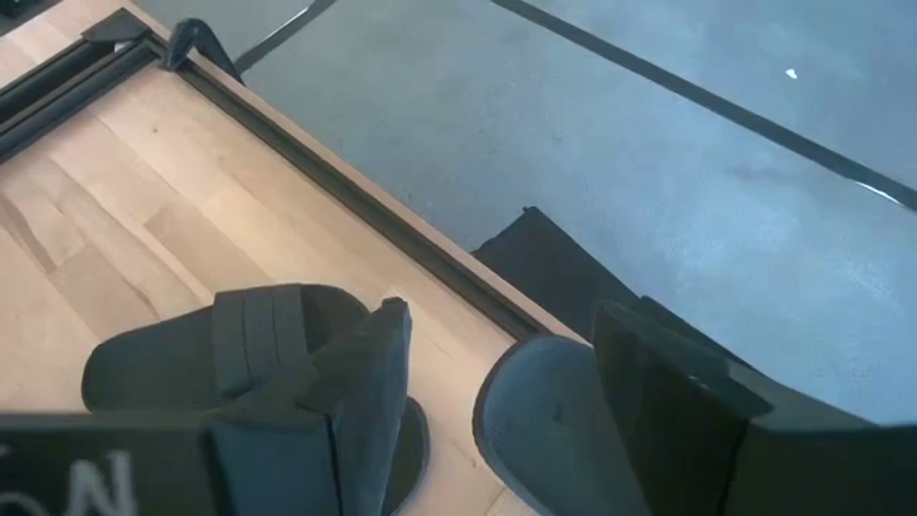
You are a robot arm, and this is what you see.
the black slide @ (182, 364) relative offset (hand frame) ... left 23.4 cm / down 16.0 cm / forward 22.8 cm
